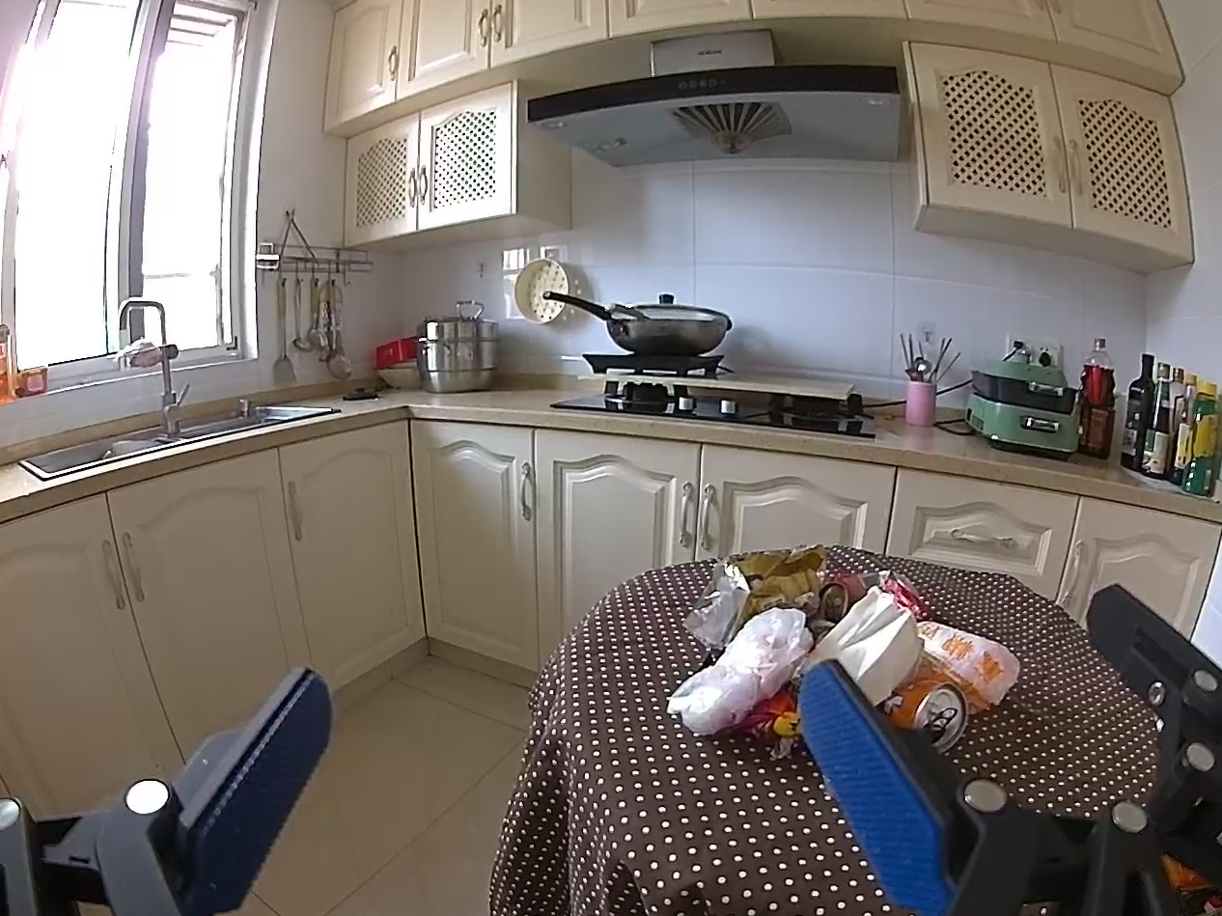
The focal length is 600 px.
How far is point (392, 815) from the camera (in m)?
1.146
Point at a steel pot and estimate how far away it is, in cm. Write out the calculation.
Location: (458, 349)
Endpoints: (418, 346), (498, 346)
Span in the image = 498 - 418 = 80 px
Real span ~ 26.3 cm
Distance = focal length * real span / span in the image = 600 * 26.3 / 80 = 197.2 cm
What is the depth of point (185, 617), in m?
1.053
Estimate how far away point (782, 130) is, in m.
1.247
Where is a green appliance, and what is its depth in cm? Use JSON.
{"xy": [1021, 406], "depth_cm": 95.1}
